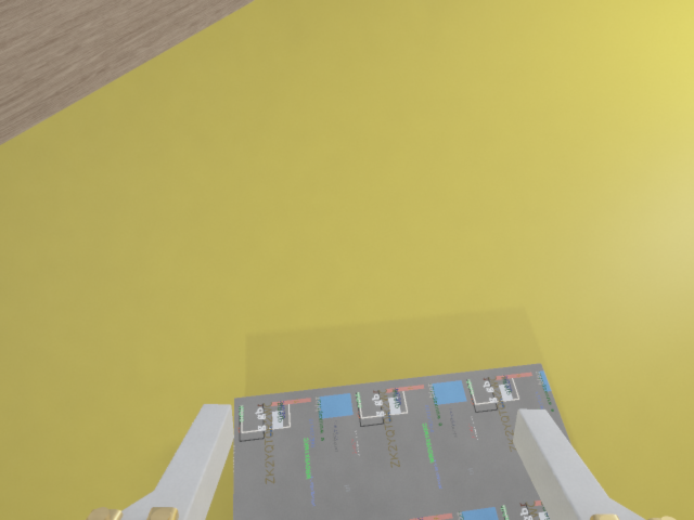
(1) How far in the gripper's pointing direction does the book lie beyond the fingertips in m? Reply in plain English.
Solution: Around 0.103 m forward.
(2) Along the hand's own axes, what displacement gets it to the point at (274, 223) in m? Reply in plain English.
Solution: About 0.078 m left, 0.001 m up and 0.274 m forward.
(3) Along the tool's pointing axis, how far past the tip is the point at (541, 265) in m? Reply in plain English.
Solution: Around 0.248 m forward.
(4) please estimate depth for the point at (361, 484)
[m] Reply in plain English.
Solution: Estimated at 0.277 m.
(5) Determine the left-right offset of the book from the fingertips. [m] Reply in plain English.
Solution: It's 0.018 m right.
